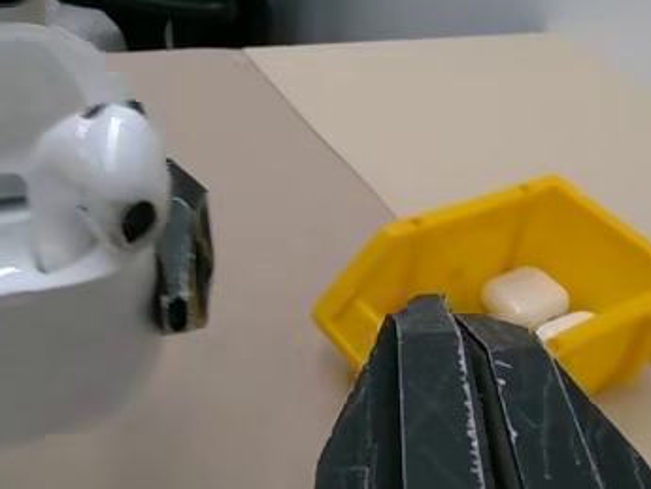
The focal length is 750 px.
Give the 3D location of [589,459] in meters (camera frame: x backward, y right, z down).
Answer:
(-0.062, 0.023, 0.019)

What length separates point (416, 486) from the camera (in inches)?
2.31

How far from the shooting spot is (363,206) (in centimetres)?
53.7

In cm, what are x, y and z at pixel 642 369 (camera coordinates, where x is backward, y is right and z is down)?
(-41.4, 18.4, 7.2)

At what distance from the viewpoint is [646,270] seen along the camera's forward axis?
0.387 m

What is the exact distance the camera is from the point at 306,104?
2.146 feet

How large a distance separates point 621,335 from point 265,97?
419 mm

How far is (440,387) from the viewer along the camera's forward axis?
0.068 meters

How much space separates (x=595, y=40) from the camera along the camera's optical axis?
788mm

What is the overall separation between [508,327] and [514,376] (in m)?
0.011

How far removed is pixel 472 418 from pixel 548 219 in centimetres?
38.3

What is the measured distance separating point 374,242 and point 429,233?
0.030 meters

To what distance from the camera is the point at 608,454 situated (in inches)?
2.47

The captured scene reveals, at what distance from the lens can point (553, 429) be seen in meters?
0.064

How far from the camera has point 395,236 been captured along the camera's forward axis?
14.43 inches

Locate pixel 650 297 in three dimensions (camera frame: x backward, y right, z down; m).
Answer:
(-0.364, 0.165, 0.027)
